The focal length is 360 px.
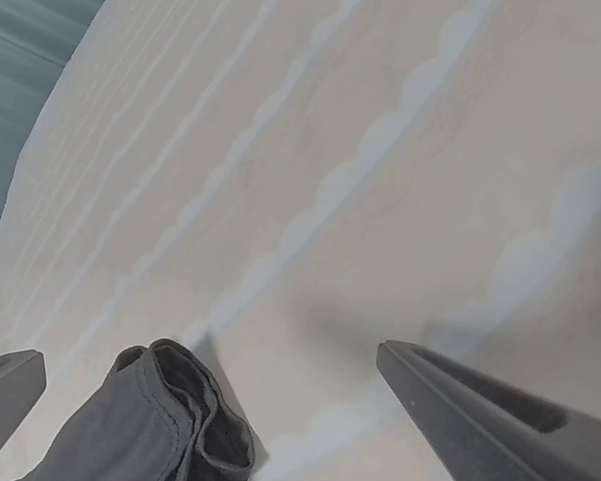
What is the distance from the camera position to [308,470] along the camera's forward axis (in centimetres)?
13.6

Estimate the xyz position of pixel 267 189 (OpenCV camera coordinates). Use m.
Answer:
(-0.017, -0.026, 0.190)

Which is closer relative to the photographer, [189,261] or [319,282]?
[319,282]

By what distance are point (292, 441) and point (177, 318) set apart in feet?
0.333

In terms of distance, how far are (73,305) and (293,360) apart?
27.0 centimetres

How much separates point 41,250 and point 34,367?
1.574 feet

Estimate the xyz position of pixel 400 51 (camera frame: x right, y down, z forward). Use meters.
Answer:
(0.049, -0.083, 0.156)

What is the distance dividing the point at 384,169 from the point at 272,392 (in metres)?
0.103

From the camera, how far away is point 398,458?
0.119 m

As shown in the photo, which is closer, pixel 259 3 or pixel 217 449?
pixel 217 449

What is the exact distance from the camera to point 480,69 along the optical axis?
0.131 m

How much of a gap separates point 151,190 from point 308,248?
16.7 centimetres

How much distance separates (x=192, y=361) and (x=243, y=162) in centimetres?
11.1

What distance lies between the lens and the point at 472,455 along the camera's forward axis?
6.8cm

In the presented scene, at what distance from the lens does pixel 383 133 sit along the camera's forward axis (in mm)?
154

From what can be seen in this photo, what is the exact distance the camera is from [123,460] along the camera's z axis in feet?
0.499

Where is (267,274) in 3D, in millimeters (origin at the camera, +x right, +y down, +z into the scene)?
(-15, 16, 176)

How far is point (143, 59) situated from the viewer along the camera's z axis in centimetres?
38.6

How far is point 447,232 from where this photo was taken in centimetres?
12.9

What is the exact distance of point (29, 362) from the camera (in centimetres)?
7.5

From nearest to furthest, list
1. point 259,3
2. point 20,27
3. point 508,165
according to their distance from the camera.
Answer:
1. point 508,165
2. point 259,3
3. point 20,27

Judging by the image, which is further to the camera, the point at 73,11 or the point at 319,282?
the point at 73,11

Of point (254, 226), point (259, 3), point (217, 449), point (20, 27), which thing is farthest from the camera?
point (20, 27)
